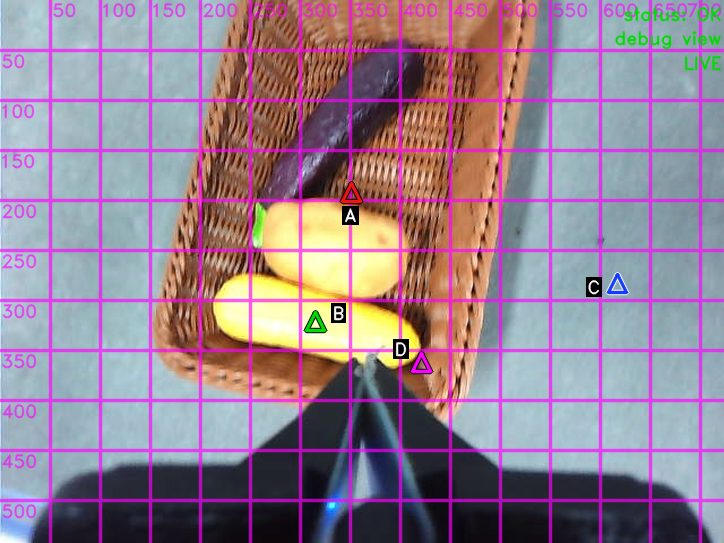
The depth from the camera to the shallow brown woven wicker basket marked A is 36.2 cm.
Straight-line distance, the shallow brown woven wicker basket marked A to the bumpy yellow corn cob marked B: 10.4 cm.
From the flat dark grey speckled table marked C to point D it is 14.0 cm.
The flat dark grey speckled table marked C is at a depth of 33.7 cm.
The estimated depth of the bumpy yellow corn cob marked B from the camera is 30.6 cm.
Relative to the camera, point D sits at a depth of 32.2 cm.
